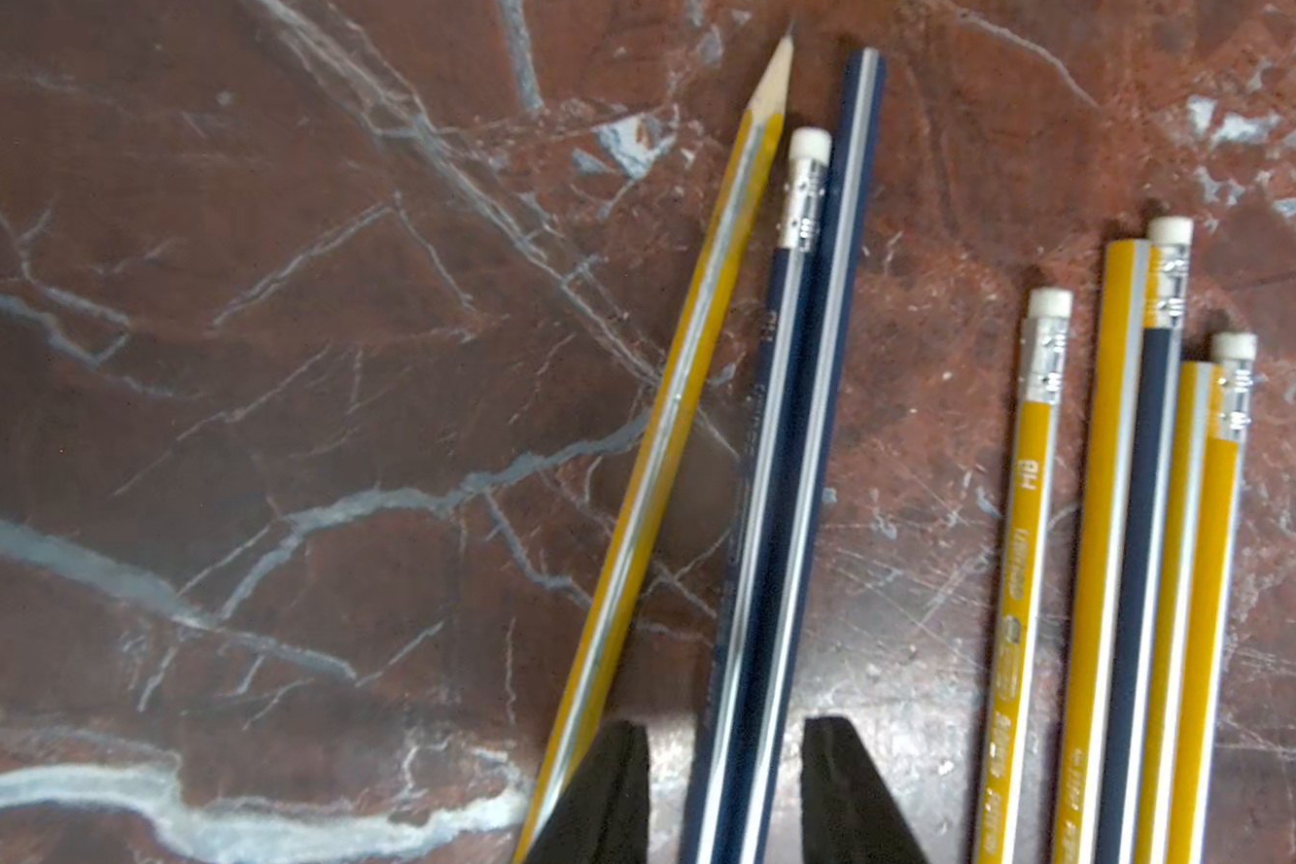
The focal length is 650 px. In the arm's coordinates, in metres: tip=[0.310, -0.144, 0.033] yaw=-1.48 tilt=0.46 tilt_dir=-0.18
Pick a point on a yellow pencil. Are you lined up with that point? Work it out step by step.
Yellow pencil: at (751, 160)
Going straight down, the gripper lands at: (711, 690)
Gap right in the picture ≈ 0.008 m
Gap up in the picture ≈ 0.086 m
Picture right, in the arm's axes = (cos(yaw), sin(yaw)) = (cos(-1.48), sin(-1.48)) = (0.091, -0.996)
Picture up, in the arm's axes = (-sin(yaw), cos(yaw)) = (0.996, 0.091)
Move = gap right × picture right + gap up × picture up = 0.008 × (0.091, -0.996) + 0.086 × (0.996, 0.091) = (0.086, 0.000) m
Target = tip + move = (0.310, -0.144) + (0.086, 0.000) = (0.396, -0.144) m
Length of the move = √(0.086² + 0.000²) = 0.086 m
Lined up (within 0.02 m)? 0.086 ≥ 0.02, so no
